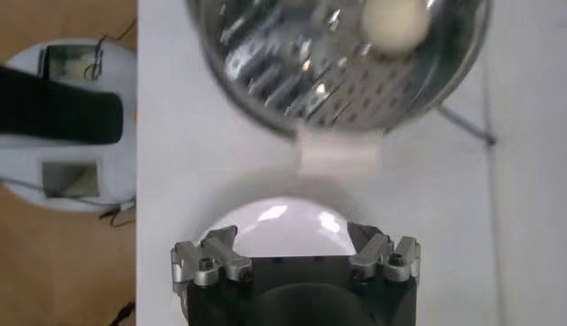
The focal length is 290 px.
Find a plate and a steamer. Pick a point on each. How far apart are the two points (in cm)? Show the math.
Plate: at (279, 221), depth ≈ 45.6 cm
Steamer: at (267, 72), depth ≈ 33.2 cm
Gap across the image ≈ 19.3 cm
Depth gap = 45.6 − 33.2 = 12.4 cm
Straight-line distance = √(gap across the image² + depth gap²) = √(19.3² + 12.4²) = 22.9 cm
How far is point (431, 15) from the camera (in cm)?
31.6
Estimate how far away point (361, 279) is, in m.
0.15
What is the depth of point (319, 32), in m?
0.34
